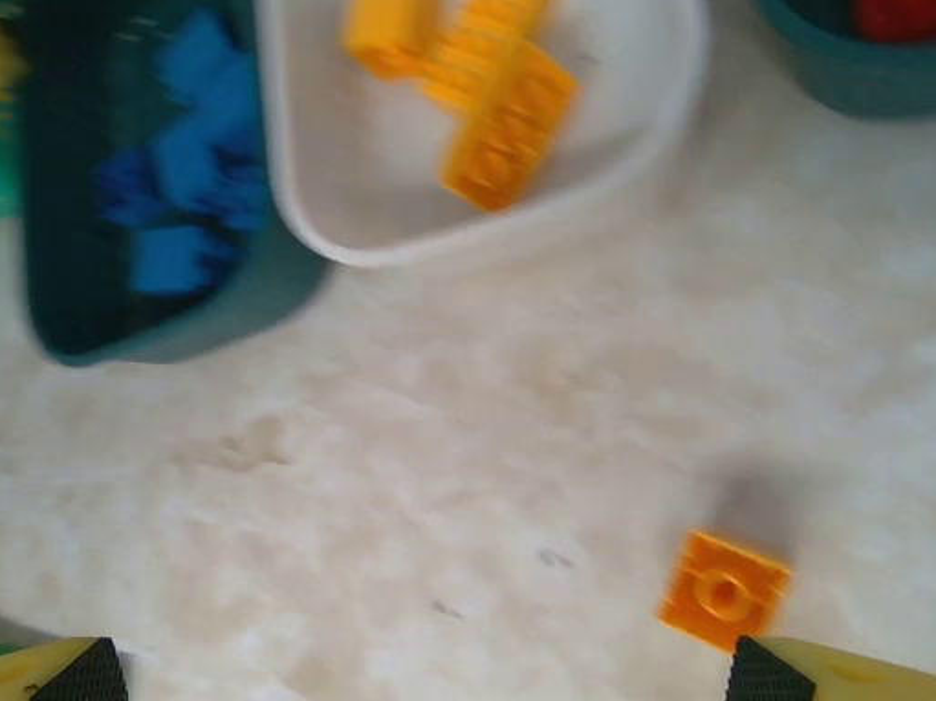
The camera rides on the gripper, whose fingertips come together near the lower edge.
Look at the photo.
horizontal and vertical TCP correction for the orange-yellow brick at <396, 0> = left by 1 cm, up by 9 cm
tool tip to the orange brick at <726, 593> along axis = 10 cm
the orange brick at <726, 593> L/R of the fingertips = right
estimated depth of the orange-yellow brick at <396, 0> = 31 cm
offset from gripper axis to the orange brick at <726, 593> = right by 9 cm, down by 8 cm
